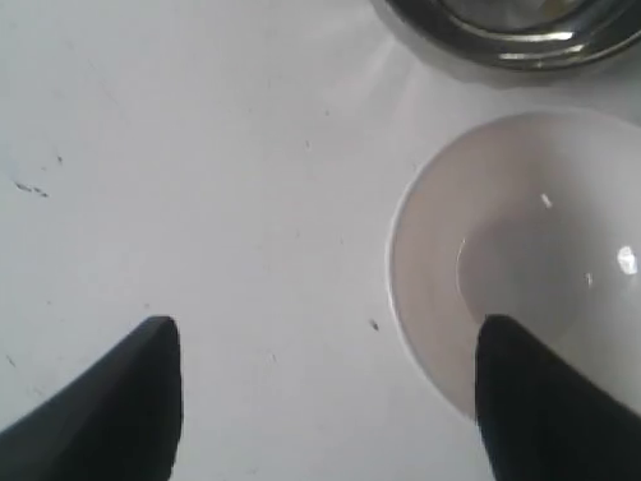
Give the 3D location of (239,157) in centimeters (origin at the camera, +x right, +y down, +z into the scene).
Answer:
(-3.4, -3.5, 26.2)

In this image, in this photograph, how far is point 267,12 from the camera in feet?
0.905

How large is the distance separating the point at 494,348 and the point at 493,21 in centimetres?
19.6

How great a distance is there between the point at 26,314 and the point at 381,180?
15.1cm

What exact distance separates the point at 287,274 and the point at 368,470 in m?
0.078

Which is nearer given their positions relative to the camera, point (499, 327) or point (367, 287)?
point (499, 327)

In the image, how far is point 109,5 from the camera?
0.907 ft

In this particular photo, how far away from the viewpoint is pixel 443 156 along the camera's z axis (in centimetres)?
26.1

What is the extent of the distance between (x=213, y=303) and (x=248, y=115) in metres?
0.080

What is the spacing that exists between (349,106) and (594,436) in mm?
206

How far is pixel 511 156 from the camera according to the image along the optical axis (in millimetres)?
259

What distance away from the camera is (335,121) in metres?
0.265

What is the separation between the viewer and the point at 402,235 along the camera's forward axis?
25.6 centimetres

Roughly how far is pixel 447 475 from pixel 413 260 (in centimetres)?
7.9

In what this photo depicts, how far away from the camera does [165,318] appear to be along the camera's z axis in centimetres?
11.4

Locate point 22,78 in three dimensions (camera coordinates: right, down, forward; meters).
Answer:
(-0.129, -0.070, 0.269)

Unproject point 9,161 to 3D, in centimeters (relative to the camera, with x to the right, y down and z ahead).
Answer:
(-13.0, -3.3, 26.3)

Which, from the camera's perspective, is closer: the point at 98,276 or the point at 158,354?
the point at 158,354

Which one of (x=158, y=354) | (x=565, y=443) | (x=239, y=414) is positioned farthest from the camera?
(x=239, y=414)

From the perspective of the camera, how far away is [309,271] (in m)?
0.253

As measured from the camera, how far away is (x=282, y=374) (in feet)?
0.808

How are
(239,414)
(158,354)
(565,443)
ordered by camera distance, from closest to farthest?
(565,443)
(158,354)
(239,414)

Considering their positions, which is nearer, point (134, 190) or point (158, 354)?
point (158, 354)
